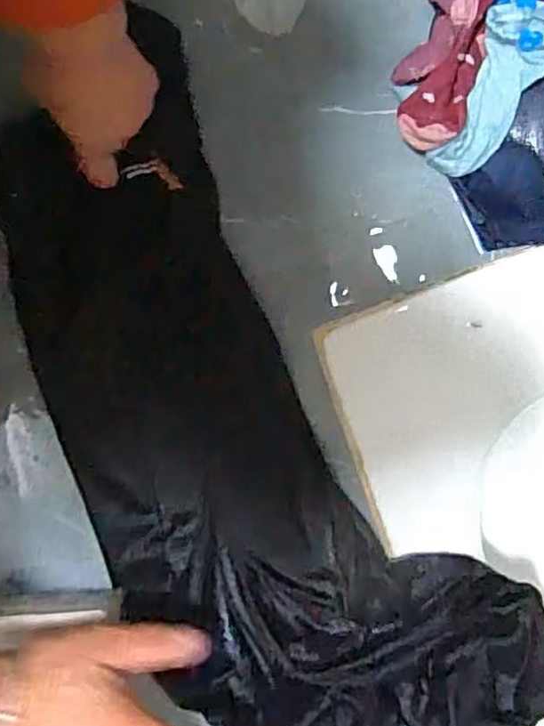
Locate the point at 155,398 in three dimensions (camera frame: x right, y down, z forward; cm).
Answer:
(-8.6, 1.9, 56.6)

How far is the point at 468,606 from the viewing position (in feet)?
1.621

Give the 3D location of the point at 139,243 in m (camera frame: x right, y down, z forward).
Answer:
(-0.107, -0.104, 0.571)

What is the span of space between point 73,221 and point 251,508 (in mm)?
269

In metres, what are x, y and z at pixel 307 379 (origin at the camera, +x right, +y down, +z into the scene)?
(0.030, 0.008, 0.534)

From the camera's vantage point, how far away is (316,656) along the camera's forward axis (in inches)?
19.59

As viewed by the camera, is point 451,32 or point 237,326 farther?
point 237,326

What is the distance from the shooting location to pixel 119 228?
0.570 metres

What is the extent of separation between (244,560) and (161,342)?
6.97 inches

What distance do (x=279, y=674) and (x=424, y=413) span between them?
7.50 inches

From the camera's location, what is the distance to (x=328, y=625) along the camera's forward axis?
0.501m

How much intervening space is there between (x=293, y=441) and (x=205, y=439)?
0.068 metres

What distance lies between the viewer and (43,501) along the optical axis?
1.904ft

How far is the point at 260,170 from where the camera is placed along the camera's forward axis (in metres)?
0.531

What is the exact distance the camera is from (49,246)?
575 millimetres

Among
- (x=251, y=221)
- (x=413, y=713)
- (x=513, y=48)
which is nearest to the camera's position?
(x=513, y=48)

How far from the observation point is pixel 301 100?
51.9 centimetres

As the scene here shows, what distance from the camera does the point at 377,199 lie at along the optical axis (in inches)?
20.01

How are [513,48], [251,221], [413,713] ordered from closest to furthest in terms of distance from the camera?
[513,48], [413,713], [251,221]

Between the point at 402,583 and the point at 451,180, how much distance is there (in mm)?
293

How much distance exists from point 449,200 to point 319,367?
0.165m

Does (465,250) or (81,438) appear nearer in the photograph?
(465,250)
